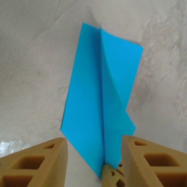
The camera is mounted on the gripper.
The along-axis distance from the fingertips to the paper plane at (100, 96) works out to 9.0 cm.
